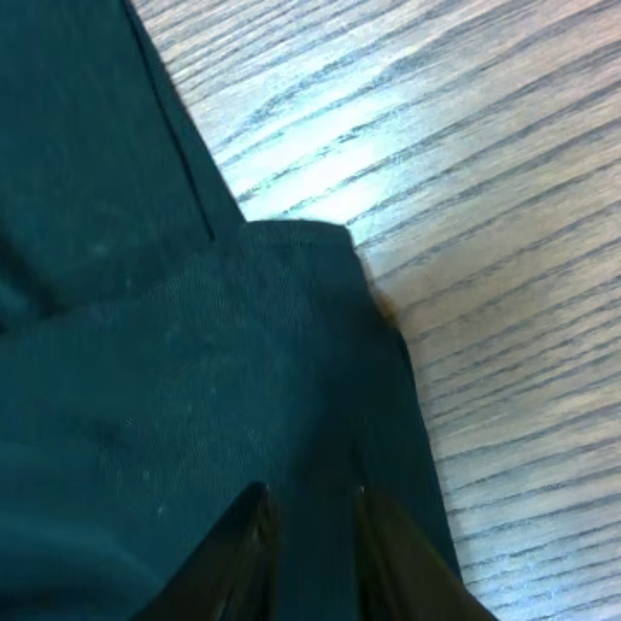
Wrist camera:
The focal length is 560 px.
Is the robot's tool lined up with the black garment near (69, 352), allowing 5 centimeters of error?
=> No.
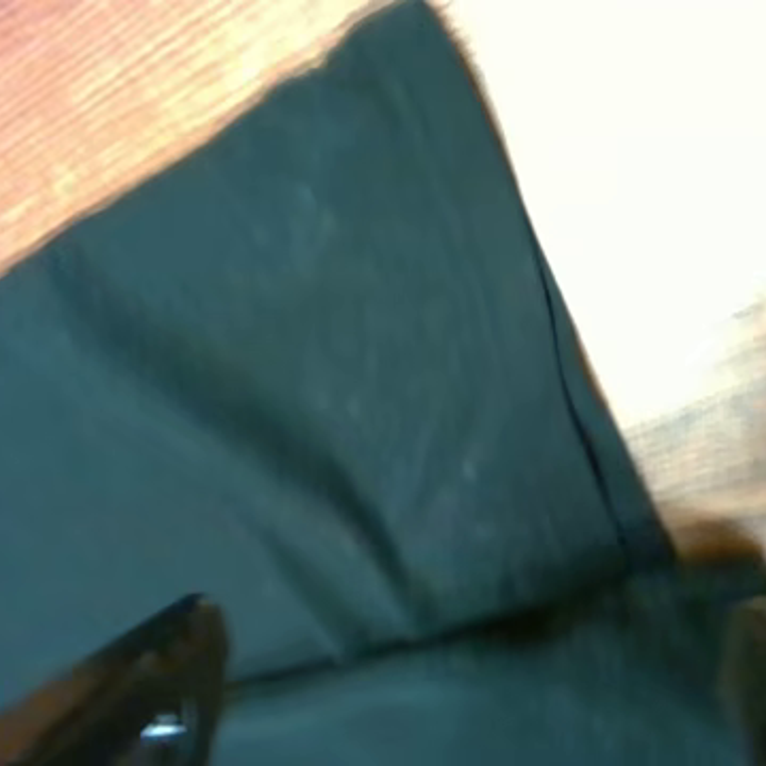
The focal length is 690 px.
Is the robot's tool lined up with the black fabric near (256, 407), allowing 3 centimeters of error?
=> No.
